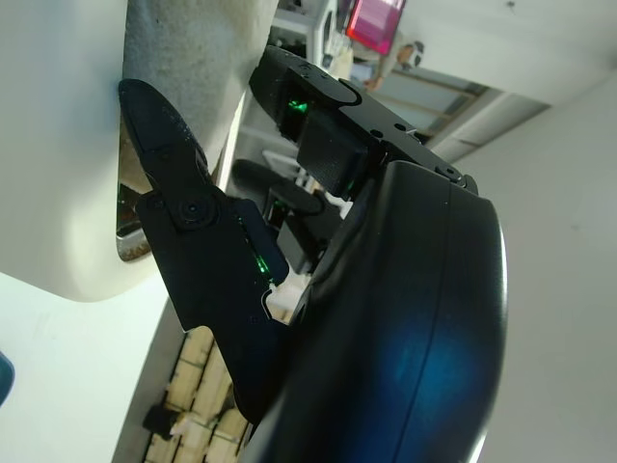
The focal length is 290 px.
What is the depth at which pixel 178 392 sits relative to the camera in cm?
269.3

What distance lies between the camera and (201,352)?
2705 millimetres

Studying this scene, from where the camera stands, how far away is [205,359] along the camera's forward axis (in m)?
2.710

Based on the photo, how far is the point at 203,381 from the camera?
2.691 metres

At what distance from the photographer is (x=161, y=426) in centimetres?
255.2

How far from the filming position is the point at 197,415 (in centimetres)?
265.4

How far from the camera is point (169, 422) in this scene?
2569 mm

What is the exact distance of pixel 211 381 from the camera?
2.679m
